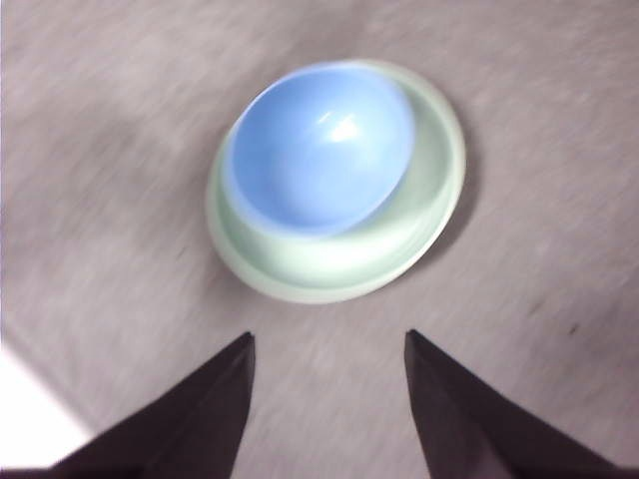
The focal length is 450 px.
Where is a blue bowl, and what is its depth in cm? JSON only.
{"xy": [320, 147], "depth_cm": 36.6}
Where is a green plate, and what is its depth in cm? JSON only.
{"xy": [346, 264], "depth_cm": 33.0}
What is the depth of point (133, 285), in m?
0.390
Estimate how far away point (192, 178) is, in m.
0.410
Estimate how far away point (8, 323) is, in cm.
41.8
